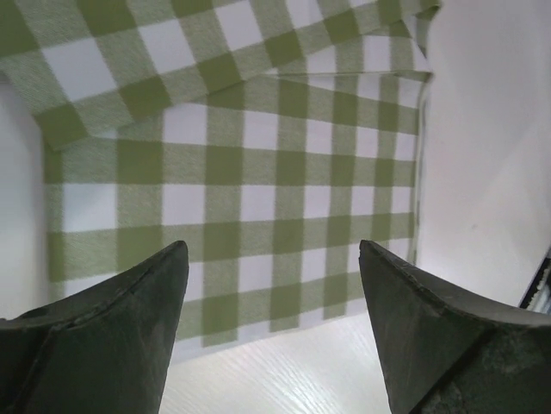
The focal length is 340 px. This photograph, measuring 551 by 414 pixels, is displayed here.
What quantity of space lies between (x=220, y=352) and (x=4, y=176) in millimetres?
159

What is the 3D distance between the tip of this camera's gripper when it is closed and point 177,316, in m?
0.05

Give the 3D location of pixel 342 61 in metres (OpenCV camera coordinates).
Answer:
(0.050, -0.113, 0.258)

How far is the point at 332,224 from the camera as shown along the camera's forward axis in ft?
0.87

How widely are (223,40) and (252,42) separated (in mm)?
20

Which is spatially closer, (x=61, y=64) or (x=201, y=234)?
(x=61, y=64)

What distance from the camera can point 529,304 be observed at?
1.581ft

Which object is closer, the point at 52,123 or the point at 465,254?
the point at 52,123

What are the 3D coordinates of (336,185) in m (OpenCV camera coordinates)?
(0.046, -0.018, 0.265)

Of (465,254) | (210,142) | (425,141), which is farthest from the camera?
(465,254)

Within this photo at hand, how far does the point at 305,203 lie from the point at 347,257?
64mm

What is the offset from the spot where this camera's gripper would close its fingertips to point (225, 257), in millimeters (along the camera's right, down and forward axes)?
(-32, 14, 71)

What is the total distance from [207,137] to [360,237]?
15.3cm

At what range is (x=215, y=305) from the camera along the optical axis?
0.22 m

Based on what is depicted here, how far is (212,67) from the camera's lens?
205 mm

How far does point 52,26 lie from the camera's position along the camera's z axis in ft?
0.53

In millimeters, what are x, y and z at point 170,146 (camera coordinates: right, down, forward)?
(-63, -36, 195)

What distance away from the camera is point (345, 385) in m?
0.29

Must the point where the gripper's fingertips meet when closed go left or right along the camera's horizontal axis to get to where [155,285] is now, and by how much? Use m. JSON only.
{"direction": "left", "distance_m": 0.037}

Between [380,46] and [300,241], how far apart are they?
173 millimetres

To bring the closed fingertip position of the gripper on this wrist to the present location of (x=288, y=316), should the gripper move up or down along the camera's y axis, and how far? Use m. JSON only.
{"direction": "down", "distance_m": 0.062}

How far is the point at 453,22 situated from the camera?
12.95 inches

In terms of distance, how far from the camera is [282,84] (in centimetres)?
23.2

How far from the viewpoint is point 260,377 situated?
0.24m

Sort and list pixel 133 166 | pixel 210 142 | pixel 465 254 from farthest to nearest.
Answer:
pixel 465 254, pixel 210 142, pixel 133 166

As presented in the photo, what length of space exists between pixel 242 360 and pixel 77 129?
0.583ft

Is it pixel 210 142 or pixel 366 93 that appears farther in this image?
pixel 366 93
